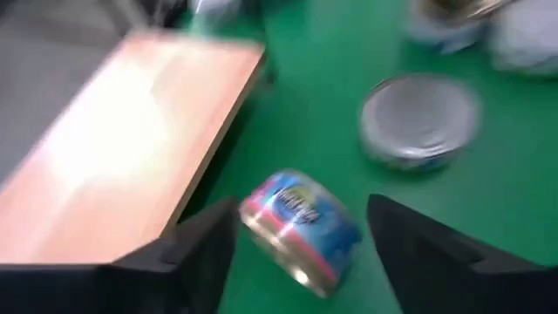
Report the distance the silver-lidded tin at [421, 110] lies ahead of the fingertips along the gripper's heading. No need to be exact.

0.14 metres

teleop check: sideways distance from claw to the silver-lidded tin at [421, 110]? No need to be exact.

Right by 0.11 metres

